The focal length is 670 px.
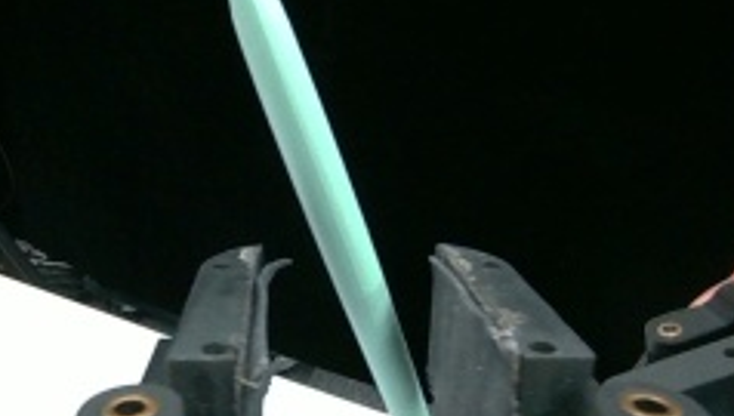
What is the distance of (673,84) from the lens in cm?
93.1

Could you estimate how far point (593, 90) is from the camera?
959mm

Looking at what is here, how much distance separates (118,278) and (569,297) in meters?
0.869

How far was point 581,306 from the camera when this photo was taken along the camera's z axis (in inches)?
42.33

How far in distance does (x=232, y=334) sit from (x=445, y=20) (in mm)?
946

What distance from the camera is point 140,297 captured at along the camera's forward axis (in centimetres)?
134.0

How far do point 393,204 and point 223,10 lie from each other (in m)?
0.407

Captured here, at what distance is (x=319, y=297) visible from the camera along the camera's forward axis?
120.3 cm

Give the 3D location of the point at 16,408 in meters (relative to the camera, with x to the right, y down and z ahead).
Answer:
(-0.210, 0.120, 0.375)

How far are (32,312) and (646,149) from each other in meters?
0.819

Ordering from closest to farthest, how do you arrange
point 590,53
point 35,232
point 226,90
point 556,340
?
point 556,340 → point 590,53 → point 226,90 → point 35,232

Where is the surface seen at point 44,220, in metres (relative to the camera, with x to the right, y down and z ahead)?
(-0.673, 0.025, 1.338)

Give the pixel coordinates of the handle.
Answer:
[309, 143]

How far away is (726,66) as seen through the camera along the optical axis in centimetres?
90.9

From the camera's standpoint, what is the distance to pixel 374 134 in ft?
3.481

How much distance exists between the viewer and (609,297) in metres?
1.058

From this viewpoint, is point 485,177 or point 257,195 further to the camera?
point 257,195

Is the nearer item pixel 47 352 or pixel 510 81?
pixel 47 352
